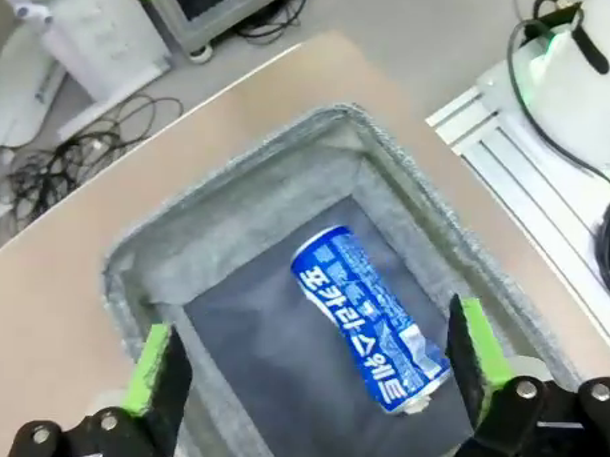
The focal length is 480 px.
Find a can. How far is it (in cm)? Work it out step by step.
Pixel: (369, 325)
Edge pixels: (307, 240), (428, 403)
Span in pixels = √((428 - 307)² + (403 - 240)²) = 203 px
True span ≈ 13.5 cm
Depth = focal length × true span / span in pixels = 480 × 13.5 / 203 = 31.9 cm
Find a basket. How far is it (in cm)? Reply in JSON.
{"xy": [252, 168], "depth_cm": 34.4}
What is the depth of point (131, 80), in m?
1.47
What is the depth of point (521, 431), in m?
0.08
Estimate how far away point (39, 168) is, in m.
1.48
